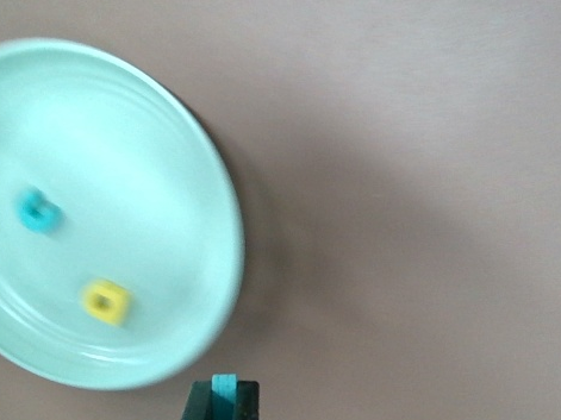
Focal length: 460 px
**What's the camera depth reading for the point at (x=20, y=75)?
A. 240 mm
B. 141 mm**
A

**From the camera's point of view, is the point at (x=344, y=192) more than 400 mm away?
A. Yes
B. No**
B

**Check: the point at (x=467, y=57) nearer than 170 mm to camera?
A. No
B. Yes**
A

**Checking: how far is the point at (x=552, y=179) from my camera right now?
A. 108 mm
B. 230 mm**
B

**From the camera, how far is the point at (x=176, y=262)?
A. 1202 mm
B. 264 mm
C. 563 mm**
B

